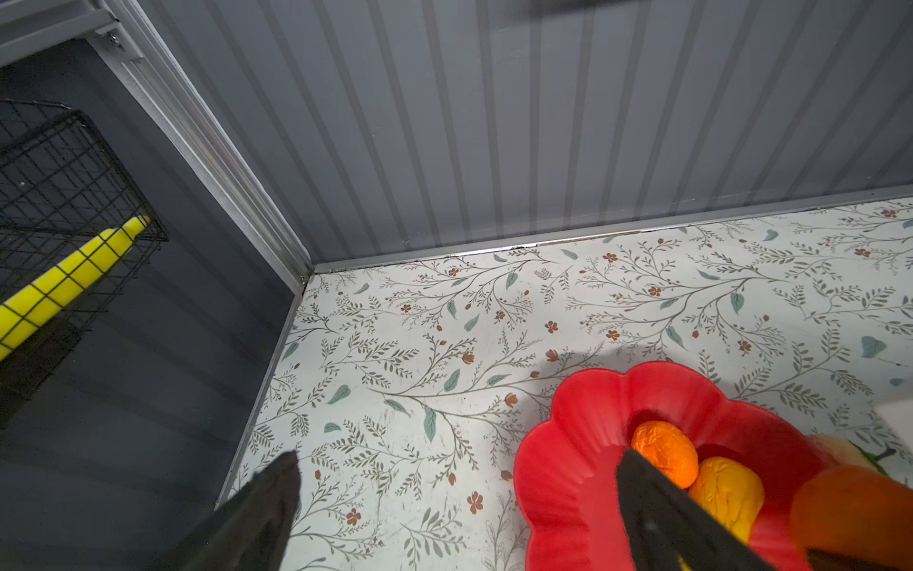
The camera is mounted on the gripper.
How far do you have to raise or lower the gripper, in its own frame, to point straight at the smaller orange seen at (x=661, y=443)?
down 15.6 centimeters
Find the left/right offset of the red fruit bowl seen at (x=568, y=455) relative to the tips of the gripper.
right 11.4 centimeters
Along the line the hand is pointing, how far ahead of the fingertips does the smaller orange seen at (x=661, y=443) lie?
13.1 centimeters
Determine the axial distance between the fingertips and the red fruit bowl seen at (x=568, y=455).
15.1 centimeters
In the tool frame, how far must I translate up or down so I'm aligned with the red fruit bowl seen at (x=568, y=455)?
down 19.6 centimeters
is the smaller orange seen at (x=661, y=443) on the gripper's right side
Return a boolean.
true
